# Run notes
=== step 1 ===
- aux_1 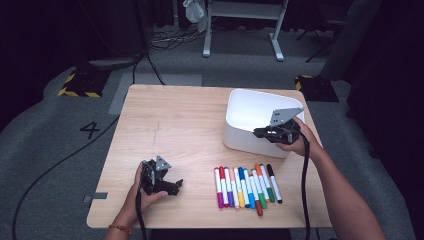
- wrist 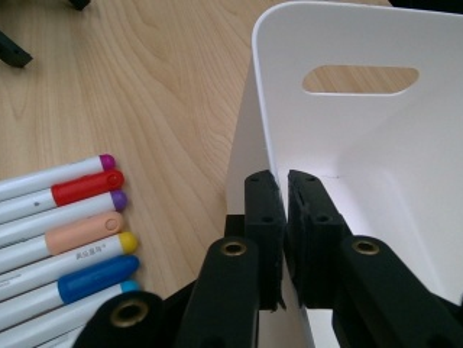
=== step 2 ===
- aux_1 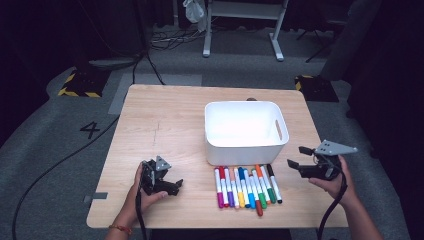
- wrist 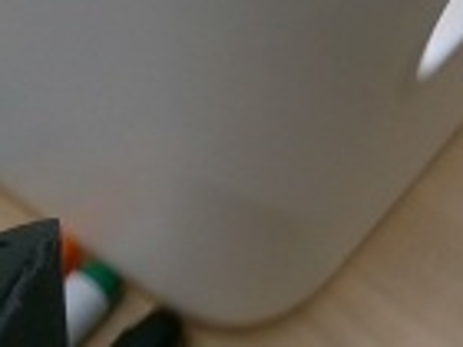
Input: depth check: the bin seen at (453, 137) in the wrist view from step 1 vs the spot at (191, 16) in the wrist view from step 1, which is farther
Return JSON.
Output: {"answer": "spot at (191, 16) in the wrist view from step 1"}
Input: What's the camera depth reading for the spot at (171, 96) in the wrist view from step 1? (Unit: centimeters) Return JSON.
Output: {"answer_cm": 29.9}
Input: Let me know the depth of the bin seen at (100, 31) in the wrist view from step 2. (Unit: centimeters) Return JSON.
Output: {"answer_cm": 13.3}
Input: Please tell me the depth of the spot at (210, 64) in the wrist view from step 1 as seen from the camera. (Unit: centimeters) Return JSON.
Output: {"answer_cm": 32.6}
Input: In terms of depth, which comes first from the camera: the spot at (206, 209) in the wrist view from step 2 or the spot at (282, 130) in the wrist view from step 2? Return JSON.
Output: {"answer": "spot at (282, 130) in the wrist view from step 2"}
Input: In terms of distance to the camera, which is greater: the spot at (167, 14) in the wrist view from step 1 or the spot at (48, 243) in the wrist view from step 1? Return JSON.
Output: {"answer": "spot at (167, 14) in the wrist view from step 1"}
